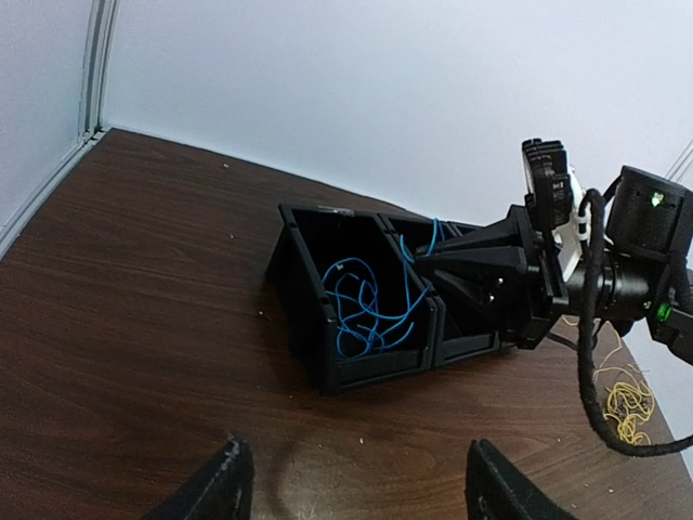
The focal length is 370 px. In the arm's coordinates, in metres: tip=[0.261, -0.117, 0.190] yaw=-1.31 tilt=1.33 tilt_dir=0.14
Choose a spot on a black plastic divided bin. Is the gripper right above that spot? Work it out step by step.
Black plastic divided bin: at (309, 325)
Where the gripper would land: below the image
Gap right in the image ≈ 0.015 m
Gap up in the image ≈ 0.161 m
Image right, in the arm's axes = (cos(yaw), sin(yaw)) = (cos(-1.31), sin(-1.31)) = (0.258, -0.966)
Image up, in the arm's axes = (-sin(yaw), cos(yaw)) = (0.966, 0.258)
Move = gap right * image right + gap up * image up = 0.015 * (0.258, -0.966) + 0.161 * (0.966, 0.258) = (0.159, 0.027) m
Target = tip + move = (0.261, -0.117) + (0.159, 0.027) = (0.420, -0.090) m
Distance to move = sqrt(0.159^2 + 0.027^2) = 0.161 m
Lined up (within 0.02 m)? 0.161 >= 0.02, so no
